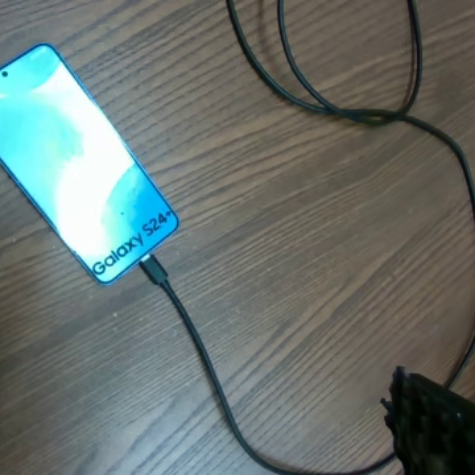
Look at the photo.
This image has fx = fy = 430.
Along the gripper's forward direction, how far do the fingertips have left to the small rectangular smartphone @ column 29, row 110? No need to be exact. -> Roughly 22 cm.
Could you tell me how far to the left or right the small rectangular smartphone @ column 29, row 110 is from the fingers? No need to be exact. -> For the small rectangular smartphone @ column 29, row 110: 11 cm left.
